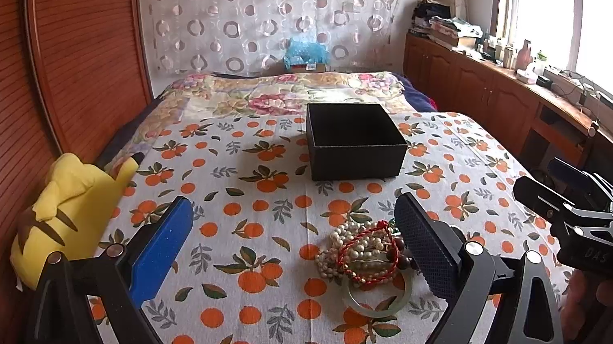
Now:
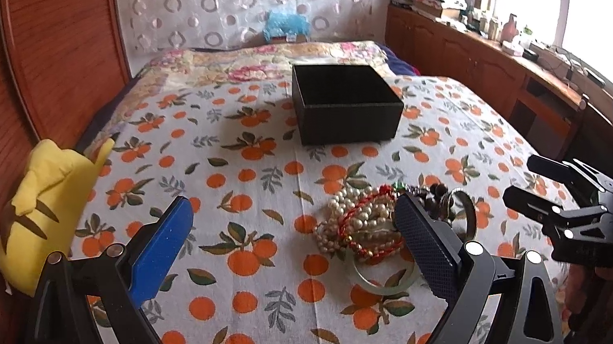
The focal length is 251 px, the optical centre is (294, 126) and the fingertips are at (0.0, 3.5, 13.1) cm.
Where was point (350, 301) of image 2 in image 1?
[343, 321]
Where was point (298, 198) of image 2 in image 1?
[304, 228]
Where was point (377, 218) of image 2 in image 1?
[372, 250]
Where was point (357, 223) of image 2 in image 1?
[354, 254]
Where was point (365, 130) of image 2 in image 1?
[370, 168]
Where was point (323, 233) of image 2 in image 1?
[324, 260]
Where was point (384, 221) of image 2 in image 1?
[378, 253]
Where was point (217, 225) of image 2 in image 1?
[231, 248]
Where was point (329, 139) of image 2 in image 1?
[336, 176]
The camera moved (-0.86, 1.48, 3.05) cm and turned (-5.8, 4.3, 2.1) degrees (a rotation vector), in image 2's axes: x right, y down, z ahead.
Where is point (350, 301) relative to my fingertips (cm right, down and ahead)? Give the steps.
In image 1: (343, 321)
Lens distortion: too large to triangulate
Depth by eye ~ 15.7 cm
Right of the camera ~ 4.4 cm
Down from the camera ~ 13.6 cm
Offset = (right, down, depth) - fingertips = (4.4, 13.6, 15.7) - (0.0, 3.5, 13.1) = (4.4, 10.1, 2.6) cm
Would the fingertips close on that exact spot? no
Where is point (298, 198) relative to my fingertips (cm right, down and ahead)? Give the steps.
In image 1: (304, 228)
Lens distortion: too large to triangulate
Depth by eye ~ 24.5 cm
Right of the camera ~ 0.4 cm
Down from the camera ~ 7.2 cm
Offset = (right, down, depth) - fingertips = (0.4, 7.2, 24.5) - (0.0, 3.5, 13.1) = (0.4, 3.7, 11.4) cm
Would the fingertips close on that exact spot? no
